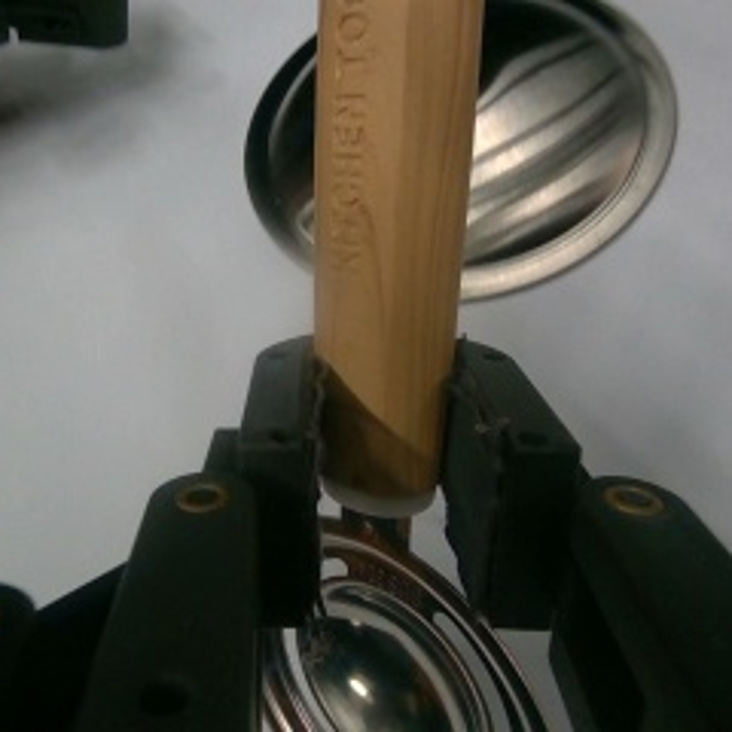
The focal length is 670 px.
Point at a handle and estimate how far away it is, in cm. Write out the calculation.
Location: (398, 196)
Endpoints: (316, 241), (462, 251)
Size in pixels = √((462 - 316)² + (251 - 241)²) = 146 px
Physical size ≈ 2.0 cm
Depth = focal length × physical size / size in pixels = 670 × 2.0 / 146 = 9.2 cm
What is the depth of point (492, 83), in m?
0.229
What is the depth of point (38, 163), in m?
0.282
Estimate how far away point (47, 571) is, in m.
0.203
